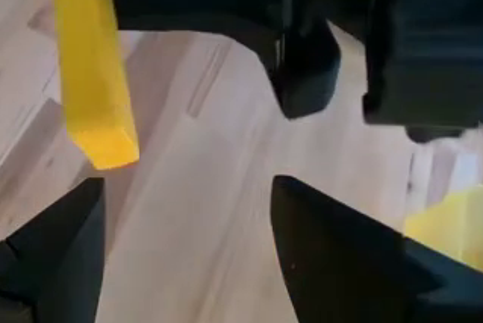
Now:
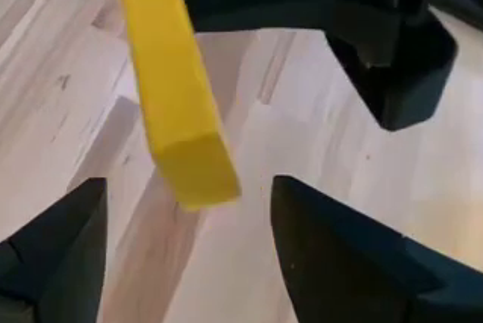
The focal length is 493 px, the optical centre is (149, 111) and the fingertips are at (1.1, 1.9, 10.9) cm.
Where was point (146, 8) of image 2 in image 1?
[76, 12]
